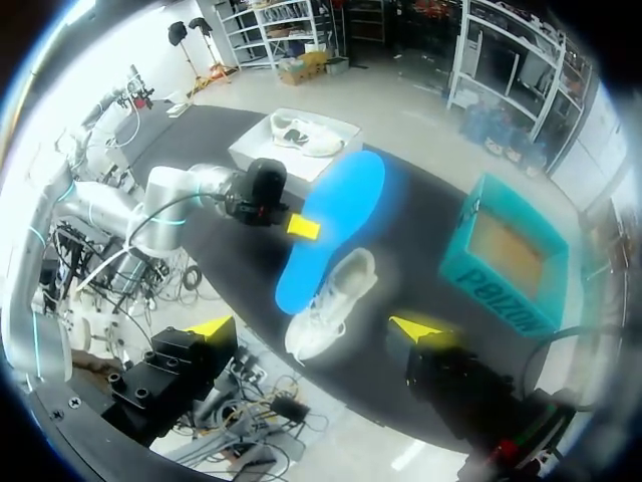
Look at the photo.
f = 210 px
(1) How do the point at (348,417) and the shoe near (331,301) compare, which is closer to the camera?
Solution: the shoe near (331,301)
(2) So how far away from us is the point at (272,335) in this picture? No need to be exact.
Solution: 19 inches
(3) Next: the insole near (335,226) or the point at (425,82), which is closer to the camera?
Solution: the insole near (335,226)
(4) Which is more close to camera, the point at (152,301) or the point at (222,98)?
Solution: the point at (152,301)
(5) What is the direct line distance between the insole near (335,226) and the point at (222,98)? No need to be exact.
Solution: 154 inches
